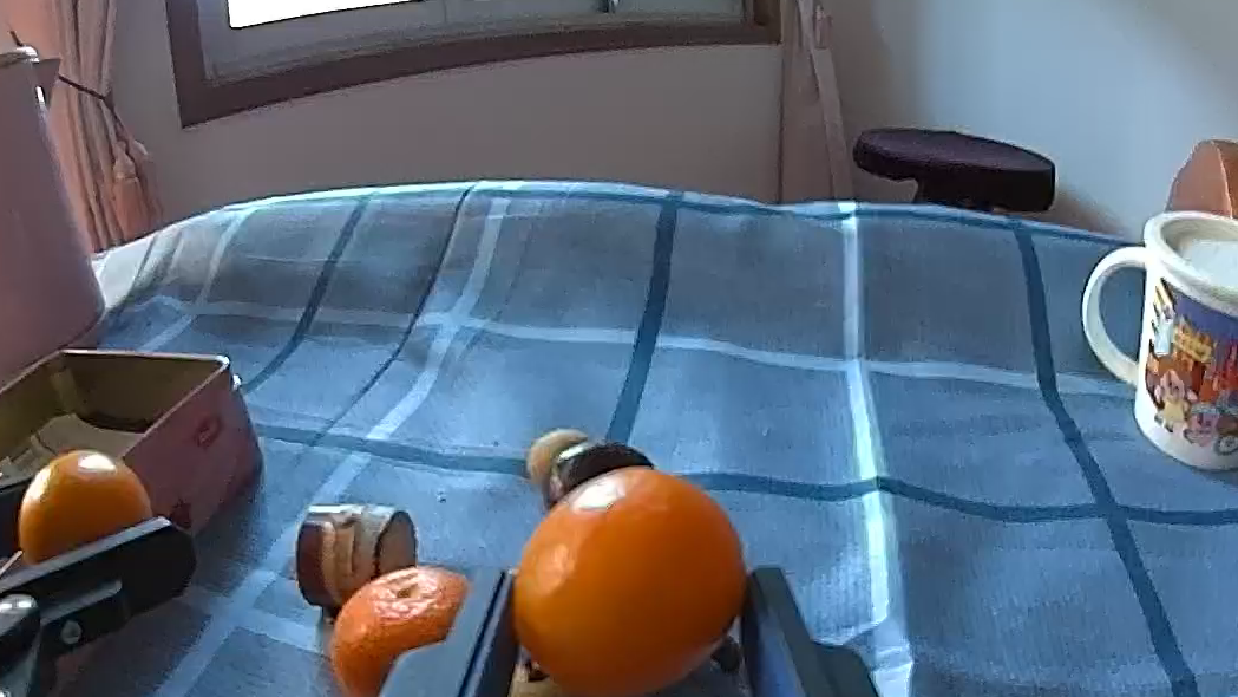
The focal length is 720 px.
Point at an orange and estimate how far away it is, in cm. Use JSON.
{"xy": [628, 585], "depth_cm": 10.3}
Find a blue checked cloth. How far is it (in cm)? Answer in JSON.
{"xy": [1224, 621], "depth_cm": 17.9}
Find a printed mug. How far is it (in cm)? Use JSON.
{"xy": [1231, 297], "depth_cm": 21.2}
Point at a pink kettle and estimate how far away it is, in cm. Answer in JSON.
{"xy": [11, 307], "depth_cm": 36.0}
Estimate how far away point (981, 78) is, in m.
2.062
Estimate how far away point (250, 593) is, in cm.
22.4
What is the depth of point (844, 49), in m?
2.329
